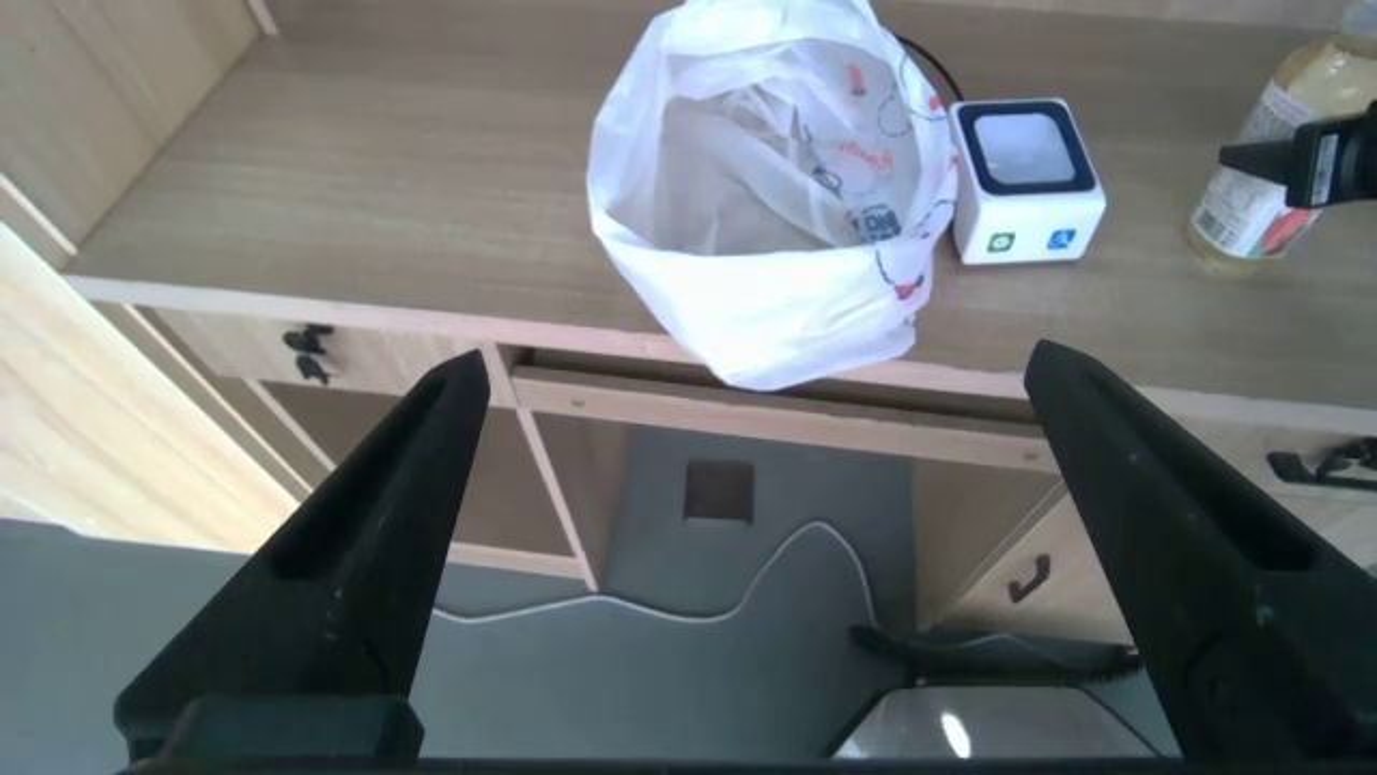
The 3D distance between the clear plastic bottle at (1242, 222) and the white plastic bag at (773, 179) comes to 0.328 m.
